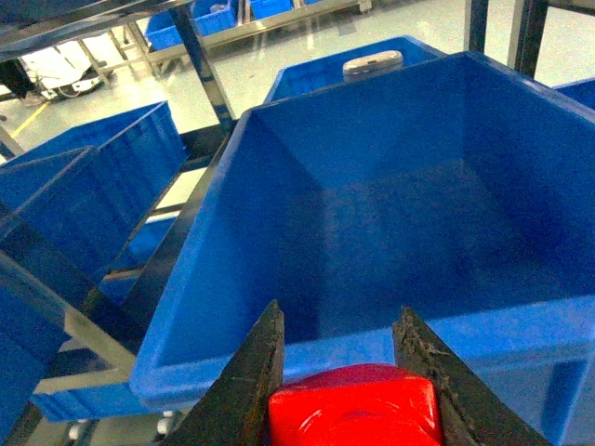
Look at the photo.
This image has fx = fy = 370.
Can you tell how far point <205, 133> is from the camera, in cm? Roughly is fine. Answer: 106
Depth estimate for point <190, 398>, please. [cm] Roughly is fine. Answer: 19
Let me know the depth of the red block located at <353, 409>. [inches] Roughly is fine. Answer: 3
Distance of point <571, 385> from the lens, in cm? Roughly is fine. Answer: 19
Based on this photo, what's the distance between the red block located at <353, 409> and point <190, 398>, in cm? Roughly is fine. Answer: 15
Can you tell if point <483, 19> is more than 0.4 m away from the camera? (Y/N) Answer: Y
